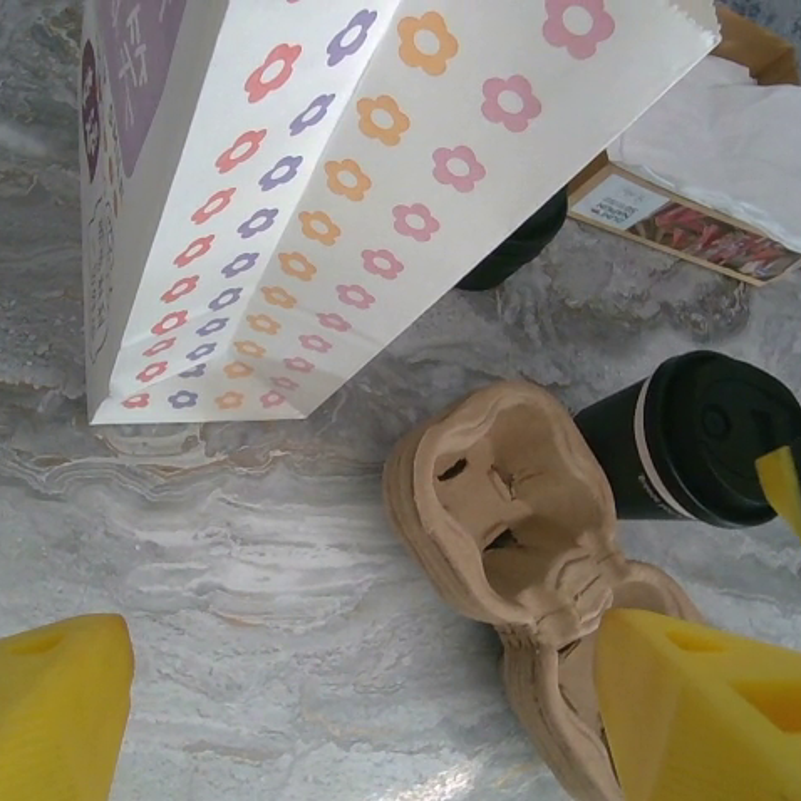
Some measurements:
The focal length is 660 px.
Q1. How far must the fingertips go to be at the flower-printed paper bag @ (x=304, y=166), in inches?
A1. 5.4

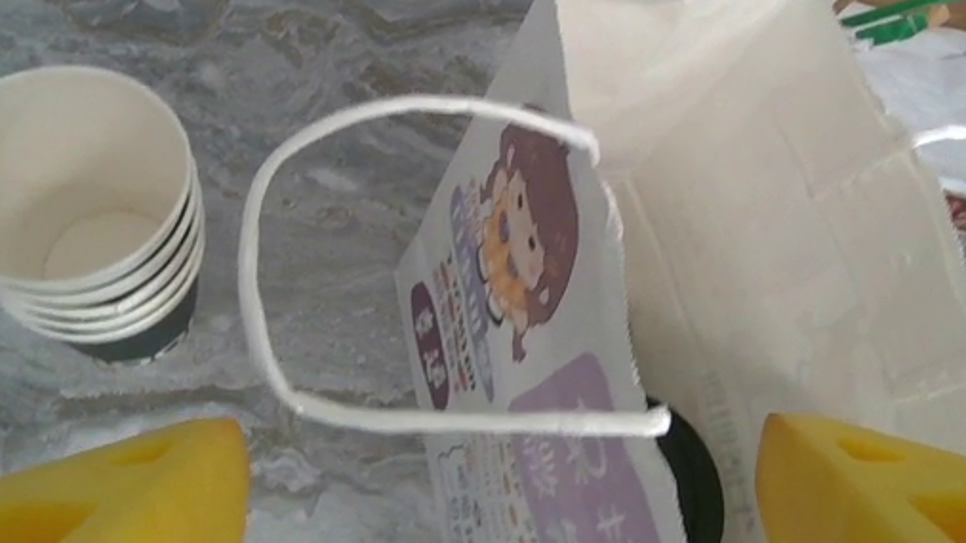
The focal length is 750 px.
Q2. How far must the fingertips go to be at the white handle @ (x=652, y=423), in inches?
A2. 3.4

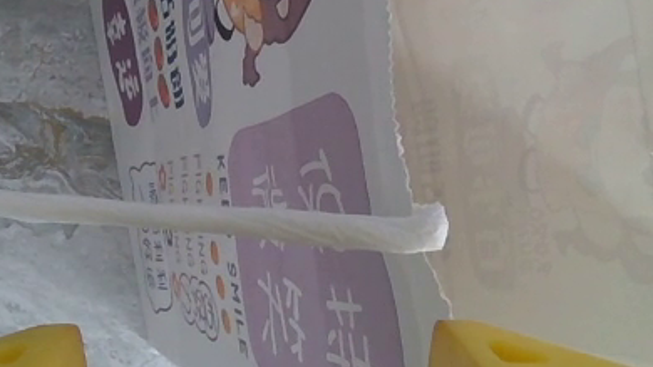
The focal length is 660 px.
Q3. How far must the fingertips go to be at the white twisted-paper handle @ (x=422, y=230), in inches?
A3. 1.2

